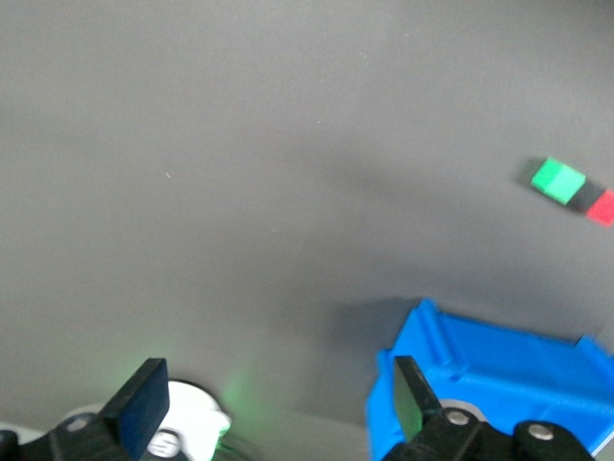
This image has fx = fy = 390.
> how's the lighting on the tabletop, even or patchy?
It's patchy, with soft shadows across the grey surface.
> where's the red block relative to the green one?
to its lower right
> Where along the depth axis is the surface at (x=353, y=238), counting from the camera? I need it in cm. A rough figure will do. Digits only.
54
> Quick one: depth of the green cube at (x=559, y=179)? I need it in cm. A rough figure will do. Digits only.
46
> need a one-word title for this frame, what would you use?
Blocks
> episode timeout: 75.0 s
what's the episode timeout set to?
The episode timeout is 75.0 s.
